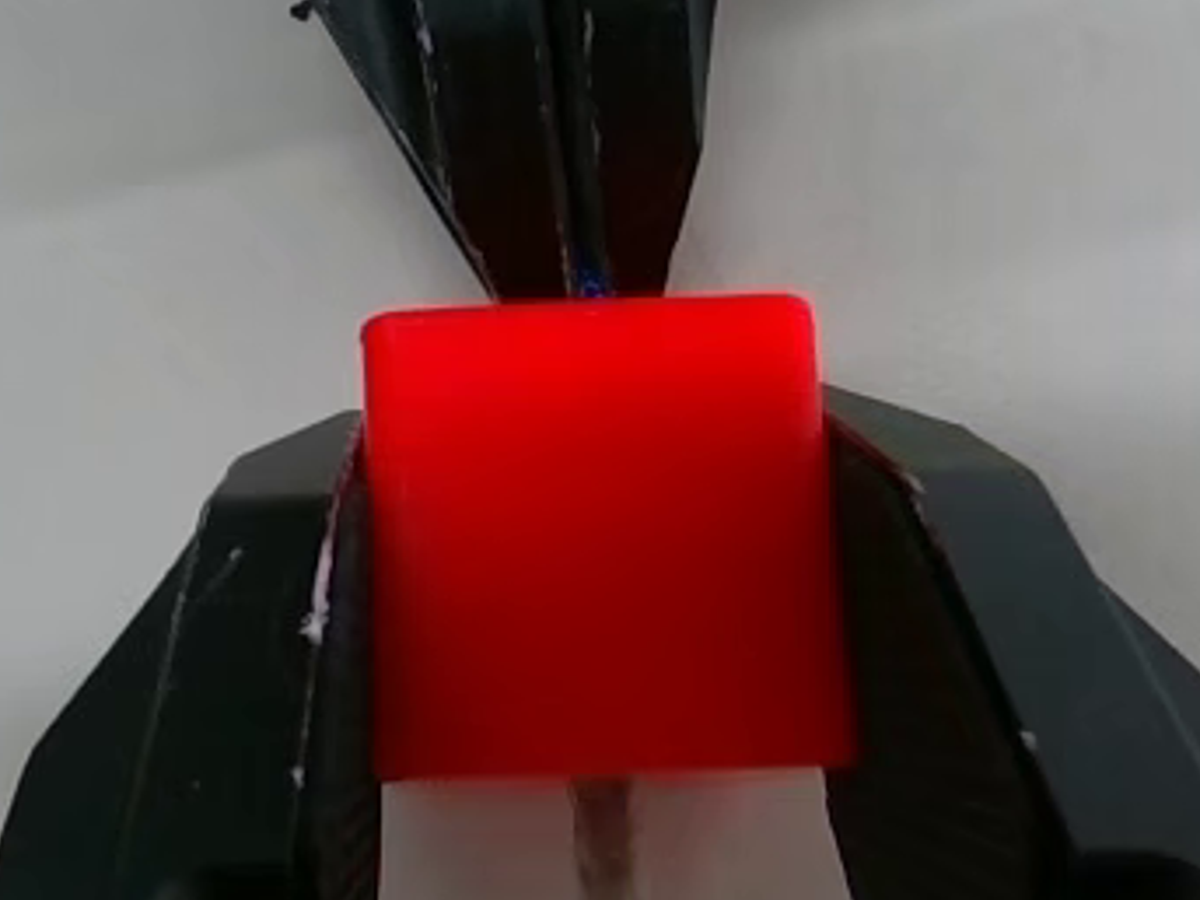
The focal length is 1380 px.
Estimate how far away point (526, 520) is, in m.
0.083
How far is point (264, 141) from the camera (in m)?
0.116
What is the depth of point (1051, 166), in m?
0.113
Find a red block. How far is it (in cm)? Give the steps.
Position in the image: (600, 530)
Edges: (598, 298), (615, 774)
Size in the image = √((615 - 598)² + (774 - 298)²) = 476 px
Actual size ≈ 2.9 cm
Distance = focal length × actual size / size in the image = 1380 × 2.9 / 476 = 8.4 cm
